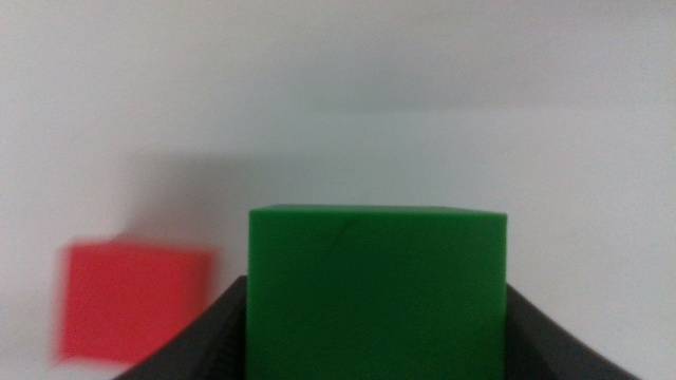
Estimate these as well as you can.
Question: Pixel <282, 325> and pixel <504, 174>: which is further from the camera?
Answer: pixel <504, 174>

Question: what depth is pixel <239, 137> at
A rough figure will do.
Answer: ~10 inches

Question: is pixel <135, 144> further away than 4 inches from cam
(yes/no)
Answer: yes

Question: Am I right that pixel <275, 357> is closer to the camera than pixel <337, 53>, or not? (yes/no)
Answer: yes

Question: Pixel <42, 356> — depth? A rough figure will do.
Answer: ~9 inches

